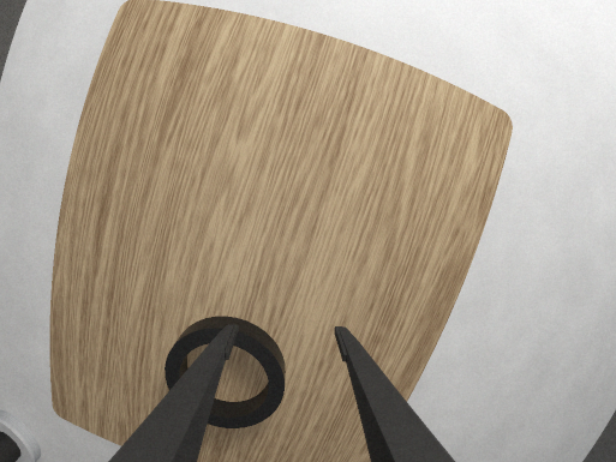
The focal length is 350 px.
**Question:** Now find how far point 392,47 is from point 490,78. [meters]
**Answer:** 0.093 meters

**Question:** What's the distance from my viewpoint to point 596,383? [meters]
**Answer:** 0.316 meters

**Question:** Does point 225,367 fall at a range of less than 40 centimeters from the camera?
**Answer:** yes

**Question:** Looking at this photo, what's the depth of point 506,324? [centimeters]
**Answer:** 29.2 centimeters

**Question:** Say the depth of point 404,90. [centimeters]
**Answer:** 25.5 centimeters

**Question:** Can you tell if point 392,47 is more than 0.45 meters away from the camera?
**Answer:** no

